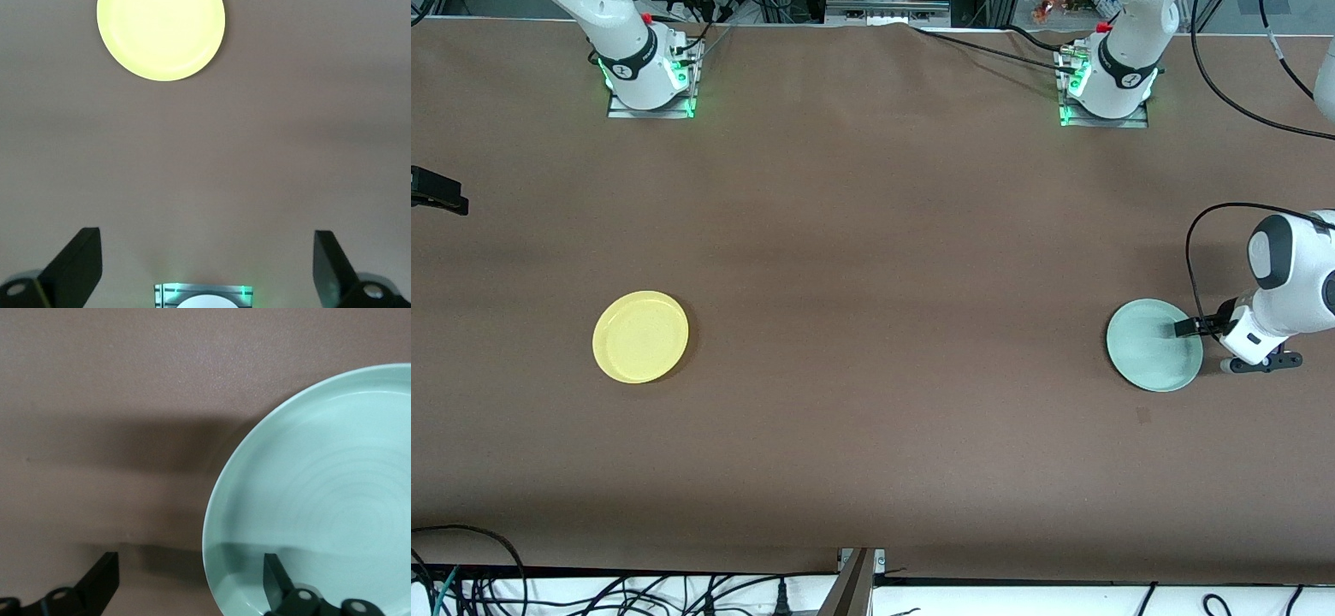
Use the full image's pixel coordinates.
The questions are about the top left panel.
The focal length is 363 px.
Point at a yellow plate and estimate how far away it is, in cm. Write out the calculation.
Position in the image: (161, 15)
Edges: (96, 15), (225, 15)
Apparent size = 225 − 96 = 129 px
Real size ≈ 18.8 cm
Distance from the camera = focal length × real size ÷ apparent size = 363 × 18.8 ÷ 129 = 52.9 cm
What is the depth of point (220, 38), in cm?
53.9
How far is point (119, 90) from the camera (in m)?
0.577
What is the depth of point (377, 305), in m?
0.098
